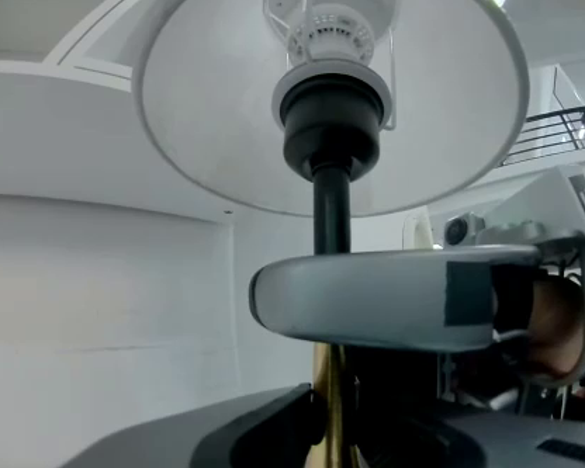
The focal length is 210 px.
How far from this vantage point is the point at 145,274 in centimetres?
31.3

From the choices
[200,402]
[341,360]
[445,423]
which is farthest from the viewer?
[200,402]

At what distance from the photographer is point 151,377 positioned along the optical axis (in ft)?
0.86

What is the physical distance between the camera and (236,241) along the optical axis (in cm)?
43.6

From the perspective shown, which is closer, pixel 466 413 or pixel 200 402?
pixel 466 413

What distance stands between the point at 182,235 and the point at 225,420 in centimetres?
36.4

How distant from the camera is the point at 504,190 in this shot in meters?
2.39

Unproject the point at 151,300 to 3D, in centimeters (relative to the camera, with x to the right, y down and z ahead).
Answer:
(-23.1, 9.6, 30.7)

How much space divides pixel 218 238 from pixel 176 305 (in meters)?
0.15

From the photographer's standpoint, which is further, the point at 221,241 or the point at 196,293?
the point at 221,241

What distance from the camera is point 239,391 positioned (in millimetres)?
336

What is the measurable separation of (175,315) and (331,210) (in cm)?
34.6

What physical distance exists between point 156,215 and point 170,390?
0.29 m

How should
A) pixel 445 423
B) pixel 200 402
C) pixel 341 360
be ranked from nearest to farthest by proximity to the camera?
pixel 445 423
pixel 341 360
pixel 200 402

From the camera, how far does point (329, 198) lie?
0.09m

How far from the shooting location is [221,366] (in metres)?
0.34

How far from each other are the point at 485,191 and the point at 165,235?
413.4 cm

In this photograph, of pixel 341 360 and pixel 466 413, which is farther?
pixel 341 360

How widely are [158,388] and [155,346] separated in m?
0.07

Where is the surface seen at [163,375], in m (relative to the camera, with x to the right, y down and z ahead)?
(-0.219, 0.215, 0.275)

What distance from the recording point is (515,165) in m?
2.21

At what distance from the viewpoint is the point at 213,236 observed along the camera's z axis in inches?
16.03

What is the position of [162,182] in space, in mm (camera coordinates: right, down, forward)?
(-182, -77, 287)
